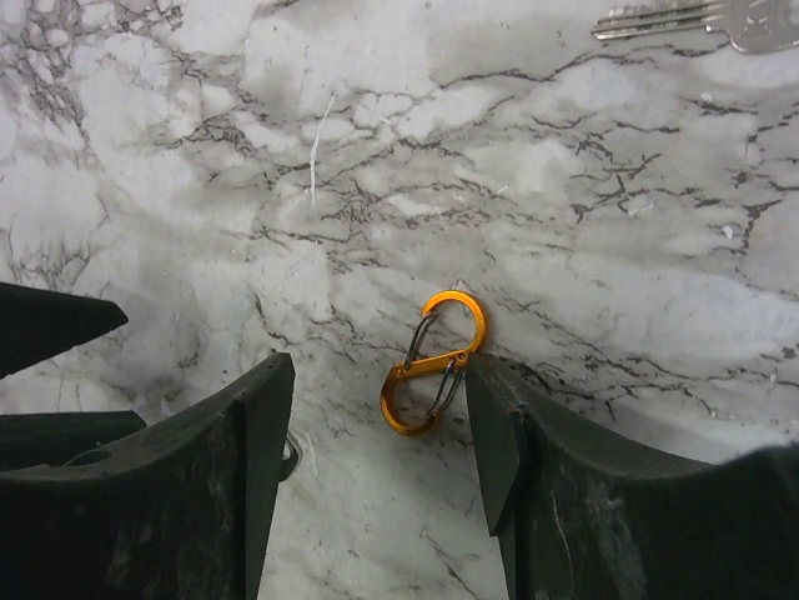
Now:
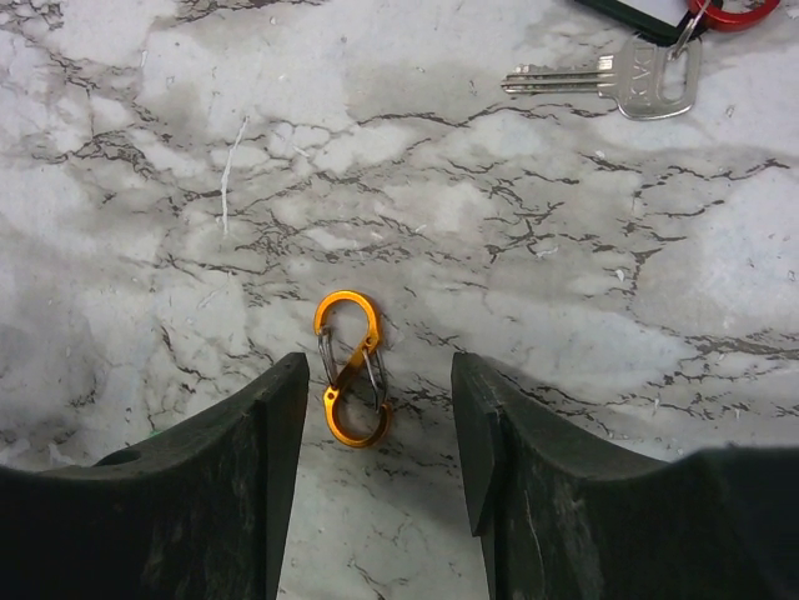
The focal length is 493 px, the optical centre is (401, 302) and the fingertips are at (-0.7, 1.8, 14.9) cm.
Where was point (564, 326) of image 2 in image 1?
[659, 291]
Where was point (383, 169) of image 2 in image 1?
[465, 131]
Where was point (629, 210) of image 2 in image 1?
[741, 158]
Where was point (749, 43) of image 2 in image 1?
out of view
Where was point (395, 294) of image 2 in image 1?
[474, 258]
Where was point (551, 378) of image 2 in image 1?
[642, 348]
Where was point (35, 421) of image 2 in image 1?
[150, 380]
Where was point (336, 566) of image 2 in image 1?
[408, 536]
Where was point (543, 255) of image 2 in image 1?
[636, 213]
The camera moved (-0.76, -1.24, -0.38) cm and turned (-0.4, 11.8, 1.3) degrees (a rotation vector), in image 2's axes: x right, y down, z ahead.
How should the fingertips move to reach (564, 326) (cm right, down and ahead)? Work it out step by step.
In image 1: (659, 291)
Lens distortion: small
With the camera's turn undone = (659, 291) rotated by (0.4, -11.8, -1.3) degrees = (540, 284)
Shift in y = 284 − 326 = -42 px
Pixels from centre = 284 − 302 = -18 px
Depth = (focal length × move down − pixels from centre × move ahead) ÷ shift = (493 × (-1.24) − (-18) × (-0.38)) ÷ (-42) = (-611.32 − 6.84) ÷ (-42) = -618.16 ÷ (-42) = 14.7 cm
Right of the camera = (x − centre x) × depth ÷ focal length = (564 − 401) × 14.7 ÷ 493 = 4.9 cm
Down from the camera = (y − centre y) × depth ÷ focal length = (326 − 302) × 14.7 ÷ 493 = 0.7 cm
Offset = (right, down, depth) − fingertips = (4.9, 0.7, 14.7) − (-0.7, 1.8, 14.9) = (5.6, -1.1, -0.2) cm
Between the fingers? no
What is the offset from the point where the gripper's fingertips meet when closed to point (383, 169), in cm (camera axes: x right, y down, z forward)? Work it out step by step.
In image 1: (465, 131)
Lens distortion: small
With the camera's turn undone = (465, 131) rotated by (0.4, -11.8, -1.3) degrees = (359, 128)
Shift in y = 128 − 169 = -41 px
Pixels from centre = 128 − 302 = -174 px
Depth = (focal length × move down − pixels from centre × move ahead) ÷ shift = (493 × (-1.24) − (-174) × (-0.38)) ÷ (-41) = (-611.32 − 66.12) ÷ (-41) = -677.44 ÷ (-41) = 16.5 cm
Right of the camera = (x − centre x) × depth ÷ focal length = (383 − 401) × 16.5 ÷ 493 = -0.6 cm
Down from the camera = (y − centre y) × depth ÷ focal length = (169 − 302) × 16.5 ÷ 493 = -4.5 cm
Offset = (right, down, depth) − fingertips = (-0.6, -4.5, 16.5) − (-0.7, 1.8, 14.9) = (0.1, -6.3, 1.6) cm
Between the fingers? no
